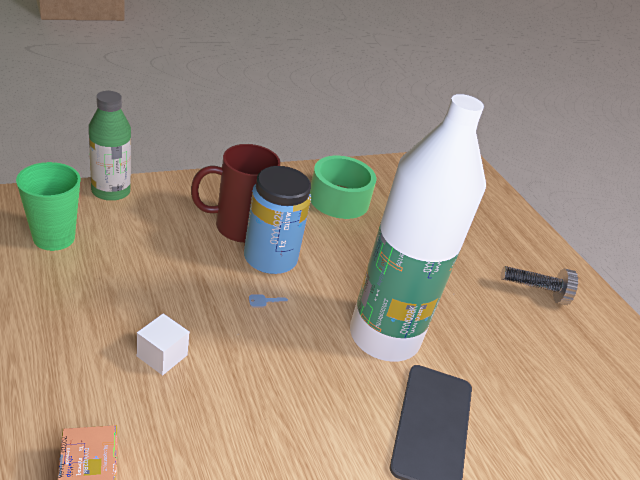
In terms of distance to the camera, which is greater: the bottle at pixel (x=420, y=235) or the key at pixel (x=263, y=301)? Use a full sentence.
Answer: In terms of distance to the camera, between the bottle at pixel (x=420, y=235) and the key at pixel (x=263, y=301) the larger belongs to the key.
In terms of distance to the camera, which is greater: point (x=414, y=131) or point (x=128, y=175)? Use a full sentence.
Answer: In terms of distance to the camera, between point (x=414, y=131) and point (x=128, y=175) the larger belongs to point (x=414, y=131).
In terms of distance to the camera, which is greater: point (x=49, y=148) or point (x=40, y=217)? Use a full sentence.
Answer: In terms of distance to the camera, between point (x=49, y=148) and point (x=40, y=217) the larger belongs to point (x=49, y=148).
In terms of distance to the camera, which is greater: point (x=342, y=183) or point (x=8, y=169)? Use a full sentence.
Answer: In terms of distance to the camera, between point (x=342, y=183) and point (x=8, y=169) the larger belongs to point (x=8, y=169).
